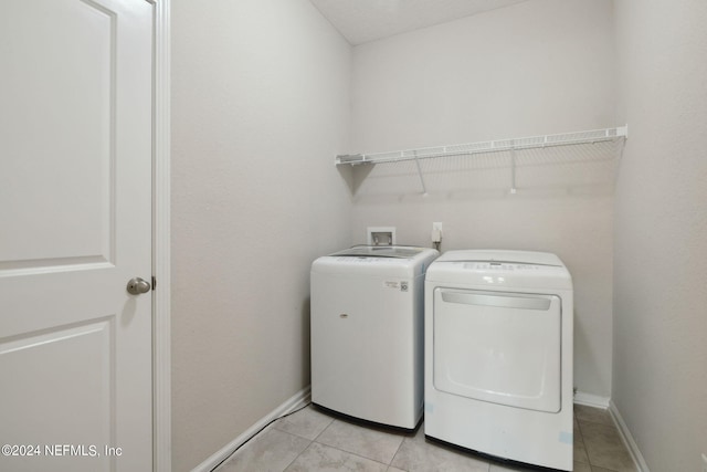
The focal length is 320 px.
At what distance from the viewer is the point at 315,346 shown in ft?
6.23

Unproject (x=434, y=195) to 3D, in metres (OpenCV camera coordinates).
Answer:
(0.59, -0.30, 2.34)

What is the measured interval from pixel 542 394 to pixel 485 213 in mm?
1164

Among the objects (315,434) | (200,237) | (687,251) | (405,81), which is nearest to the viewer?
(687,251)

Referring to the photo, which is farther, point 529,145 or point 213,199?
point 529,145

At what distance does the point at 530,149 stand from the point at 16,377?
2.57 m

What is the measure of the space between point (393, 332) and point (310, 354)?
0.66 meters

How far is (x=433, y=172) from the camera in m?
2.35

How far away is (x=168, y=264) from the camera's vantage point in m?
1.25

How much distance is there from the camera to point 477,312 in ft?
4.85

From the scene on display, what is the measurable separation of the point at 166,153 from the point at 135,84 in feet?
0.80

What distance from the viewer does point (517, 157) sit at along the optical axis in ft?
6.88

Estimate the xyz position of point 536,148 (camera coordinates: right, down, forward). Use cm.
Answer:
(117, -56, 204)

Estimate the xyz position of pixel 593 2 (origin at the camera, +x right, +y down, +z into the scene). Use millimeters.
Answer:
(1433, -1390, 1910)

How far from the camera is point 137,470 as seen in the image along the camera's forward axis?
116cm

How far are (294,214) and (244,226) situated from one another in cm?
41

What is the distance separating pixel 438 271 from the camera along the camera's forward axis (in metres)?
1.58

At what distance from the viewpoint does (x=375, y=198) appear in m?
2.56

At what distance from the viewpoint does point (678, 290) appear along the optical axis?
1101mm

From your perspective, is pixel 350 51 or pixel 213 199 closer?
pixel 213 199

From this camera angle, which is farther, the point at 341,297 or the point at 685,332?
the point at 341,297

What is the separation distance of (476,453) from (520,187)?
1.55 meters

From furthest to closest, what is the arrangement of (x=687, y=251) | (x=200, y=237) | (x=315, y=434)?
(x=315, y=434) → (x=200, y=237) → (x=687, y=251)
